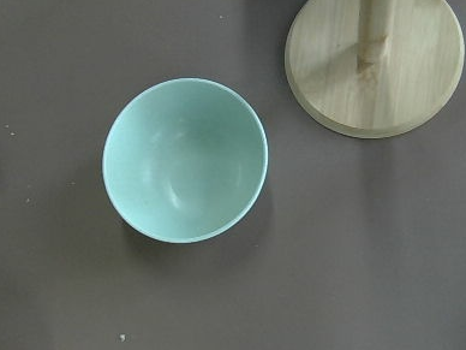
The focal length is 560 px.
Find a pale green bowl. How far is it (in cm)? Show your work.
Pixel: (186, 148)
Endpoints: (102, 160), (267, 160)
Span in the image = 267 - 102 = 165 px
True span ~ 13.3 cm
Depth = focal length * true span / span in the image = 560 * 13.3 / 165 = 45.1 cm
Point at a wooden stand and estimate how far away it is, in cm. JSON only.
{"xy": [374, 54], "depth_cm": 45.7}
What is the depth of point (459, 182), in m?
0.455
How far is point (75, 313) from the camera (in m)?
0.491
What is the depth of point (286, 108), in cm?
49.1
